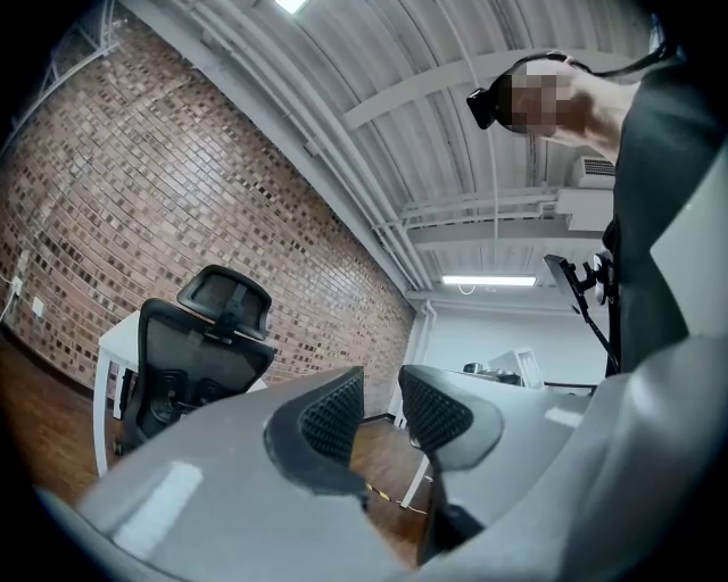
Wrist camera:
**Question:** For this image, determine the depth of the surface at 266,421. (in inches)
**Answer:** Approximately 2.0in.

**Question:** the surface at 435,408 further than 1in from cam
**Answer:** Yes.

**Question:** How far away does the surface at 425,396 sit from the point where this was shot (inches)?
**Answer:** Approximately 3.2in.

**Question:** Checking: how far is the surface at 495,402 from my camera right now (inches)?
**Answer:** Approximately 2.2in.

**Question:** Straight-line distance, the surface at 425,396 to the surface at 495,402 (inches)?
**Answer:** Approximately 1.4in.

